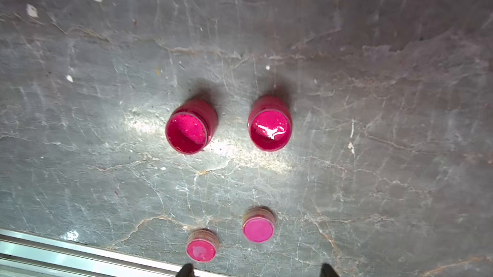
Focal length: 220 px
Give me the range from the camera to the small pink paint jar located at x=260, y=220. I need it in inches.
8.4in.
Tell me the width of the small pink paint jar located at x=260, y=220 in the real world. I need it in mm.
32mm.
